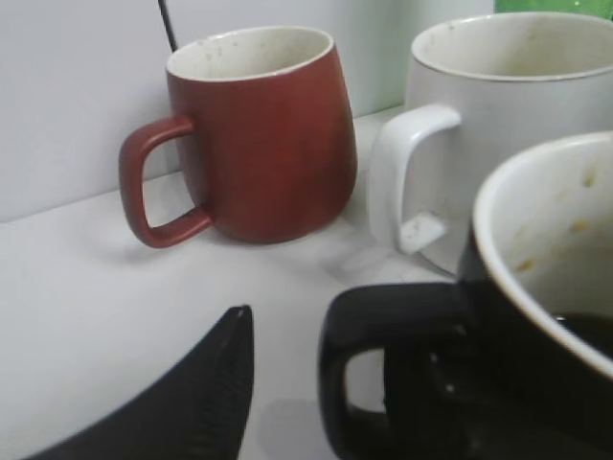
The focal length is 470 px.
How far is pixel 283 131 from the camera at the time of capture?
0.193 metres

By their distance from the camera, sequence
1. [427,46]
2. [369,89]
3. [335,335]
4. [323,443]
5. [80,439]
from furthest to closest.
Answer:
[369,89], [427,46], [323,443], [335,335], [80,439]

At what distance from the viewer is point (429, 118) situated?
163mm

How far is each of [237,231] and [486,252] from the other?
15.2cm

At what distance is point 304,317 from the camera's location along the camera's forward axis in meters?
0.187

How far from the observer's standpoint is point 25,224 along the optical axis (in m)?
0.266

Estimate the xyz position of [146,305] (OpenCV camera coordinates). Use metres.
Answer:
(-0.069, 0.039, 0.203)

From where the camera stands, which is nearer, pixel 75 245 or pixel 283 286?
pixel 283 286

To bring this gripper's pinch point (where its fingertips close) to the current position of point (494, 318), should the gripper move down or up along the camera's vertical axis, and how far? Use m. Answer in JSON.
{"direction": "up", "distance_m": 0.018}

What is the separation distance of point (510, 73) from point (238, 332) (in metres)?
0.181

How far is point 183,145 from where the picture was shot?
208mm

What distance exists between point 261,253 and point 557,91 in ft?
0.446

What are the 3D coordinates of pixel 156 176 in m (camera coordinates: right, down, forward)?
(-0.094, -0.023, 0.296)

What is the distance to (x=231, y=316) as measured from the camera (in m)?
0.109

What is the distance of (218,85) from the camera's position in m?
0.183

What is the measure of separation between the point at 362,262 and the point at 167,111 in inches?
6.03

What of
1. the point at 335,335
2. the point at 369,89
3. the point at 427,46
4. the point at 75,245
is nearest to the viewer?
the point at 335,335

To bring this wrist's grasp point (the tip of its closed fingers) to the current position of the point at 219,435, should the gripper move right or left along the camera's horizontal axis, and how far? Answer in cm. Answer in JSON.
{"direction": "left", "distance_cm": 1.8}

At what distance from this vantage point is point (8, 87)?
0.792 ft

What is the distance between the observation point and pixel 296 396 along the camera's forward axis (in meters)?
0.159

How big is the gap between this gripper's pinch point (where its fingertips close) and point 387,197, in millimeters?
67

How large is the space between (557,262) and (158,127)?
15.1 cm

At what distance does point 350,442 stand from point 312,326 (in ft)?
0.249

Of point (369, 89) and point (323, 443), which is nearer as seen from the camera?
point (323, 443)

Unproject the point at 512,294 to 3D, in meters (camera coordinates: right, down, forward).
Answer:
(0.033, 0.013, 0.075)

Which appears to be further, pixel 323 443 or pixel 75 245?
pixel 75 245

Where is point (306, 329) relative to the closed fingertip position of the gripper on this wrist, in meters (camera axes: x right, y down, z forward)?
(-0.003, 0.009, 0.062)
